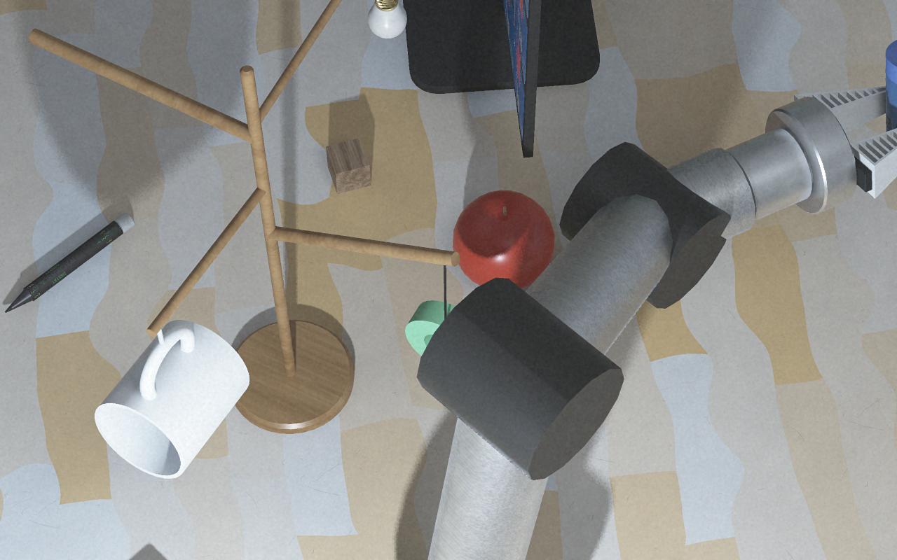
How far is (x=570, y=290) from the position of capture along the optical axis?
1201 millimetres

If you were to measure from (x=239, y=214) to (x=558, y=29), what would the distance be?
525 mm

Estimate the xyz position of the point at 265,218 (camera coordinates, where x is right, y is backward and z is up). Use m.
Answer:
(-0.128, -1.407, 0.044)

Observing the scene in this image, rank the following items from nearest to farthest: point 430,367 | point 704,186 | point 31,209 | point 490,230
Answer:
1. point 430,367
2. point 704,186
3. point 490,230
4. point 31,209

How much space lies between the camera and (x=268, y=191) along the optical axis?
1.382 metres

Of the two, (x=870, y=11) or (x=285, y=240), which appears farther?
(x=870, y=11)

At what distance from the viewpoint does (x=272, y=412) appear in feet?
5.189

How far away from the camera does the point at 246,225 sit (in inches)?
66.69

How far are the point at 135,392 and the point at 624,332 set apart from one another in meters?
0.461

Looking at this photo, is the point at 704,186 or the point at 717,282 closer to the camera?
the point at 704,186

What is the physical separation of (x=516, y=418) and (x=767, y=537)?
0.489m

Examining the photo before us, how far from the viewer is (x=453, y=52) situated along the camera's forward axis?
1.780 m

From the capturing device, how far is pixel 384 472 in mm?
1569

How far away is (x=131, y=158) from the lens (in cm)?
173.2

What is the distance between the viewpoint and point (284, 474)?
1.568 m

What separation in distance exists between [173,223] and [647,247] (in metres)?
0.537

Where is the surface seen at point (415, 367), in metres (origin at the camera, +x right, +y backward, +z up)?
(-0.026, -1.619, -0.071)

